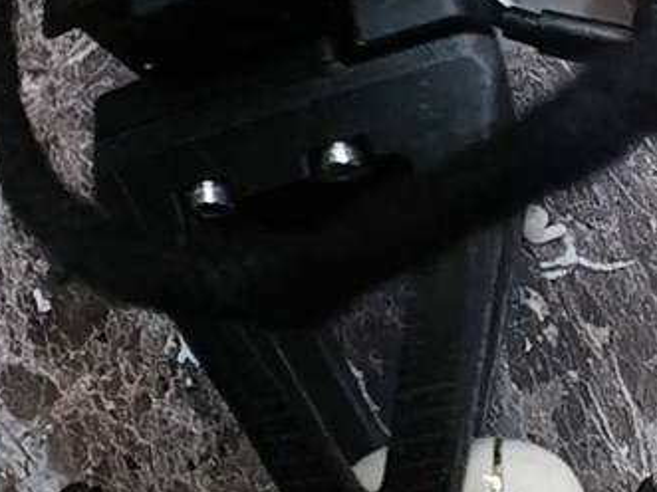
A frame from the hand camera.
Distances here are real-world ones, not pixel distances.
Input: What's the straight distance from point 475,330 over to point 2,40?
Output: 8.1 centimetres
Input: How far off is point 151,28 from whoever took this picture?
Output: 9.1 centimetres
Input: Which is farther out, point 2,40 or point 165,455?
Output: point 165,455
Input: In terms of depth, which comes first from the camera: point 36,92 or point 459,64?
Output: point 459,64
